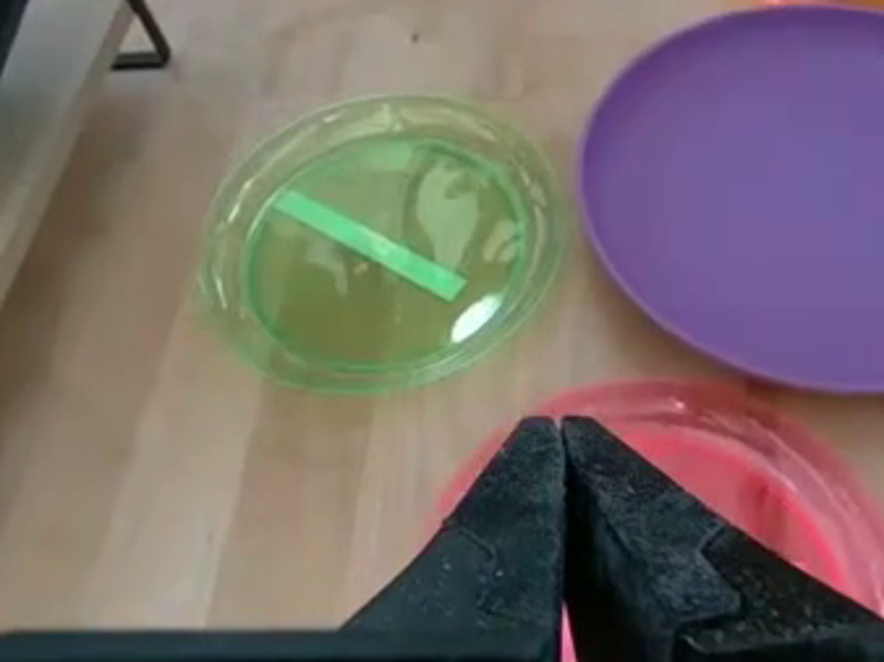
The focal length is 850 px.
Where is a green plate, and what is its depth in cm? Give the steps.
Pixel: (385, 223)
Opposite edges: (207, 244), (561, 244)
Size in the image = 561 − 207 = 354 px
True size ≈ 15.5 cm
Distance from the camera = focal length × true size ÷ size in the image = 850 × 15.5 ÷ 354 = 37.2 cm
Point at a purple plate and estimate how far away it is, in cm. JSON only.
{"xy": [846, 192], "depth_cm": 34.6}
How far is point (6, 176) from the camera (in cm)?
34.4
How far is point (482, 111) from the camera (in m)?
0.400
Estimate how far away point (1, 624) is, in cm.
29.2
